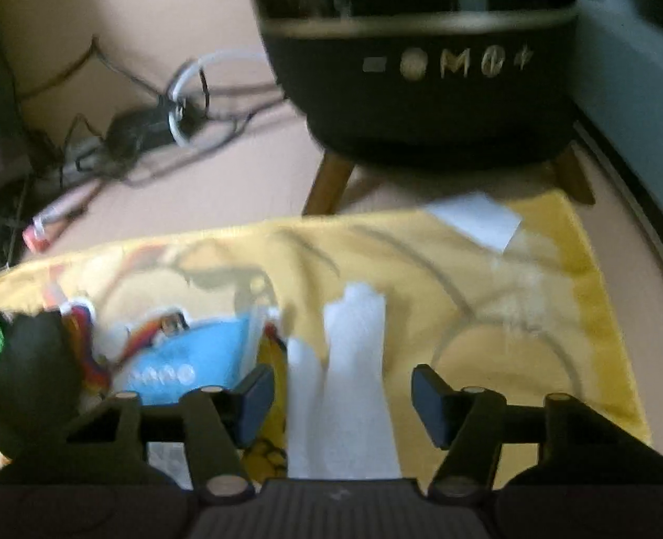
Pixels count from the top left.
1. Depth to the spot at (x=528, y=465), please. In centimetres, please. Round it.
15 centimetres.
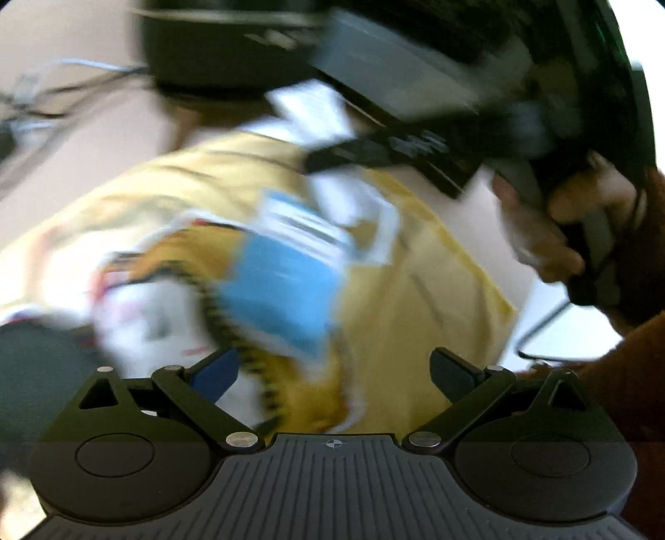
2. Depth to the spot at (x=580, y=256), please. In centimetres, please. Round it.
14 centimetres.
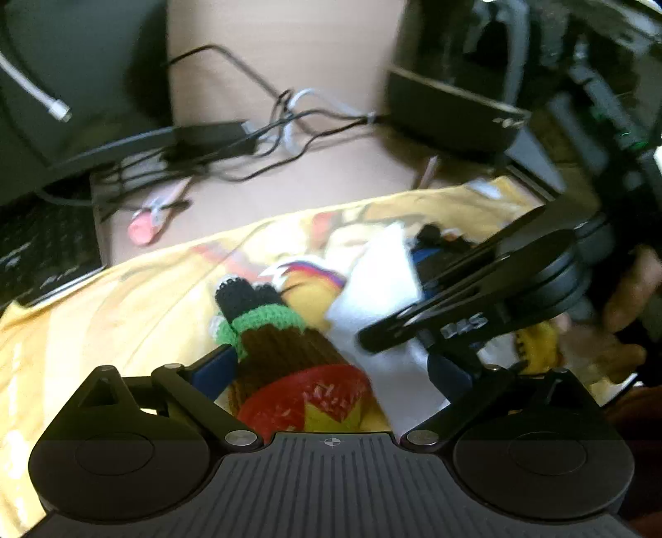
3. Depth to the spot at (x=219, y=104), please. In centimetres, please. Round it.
37 centimetres.
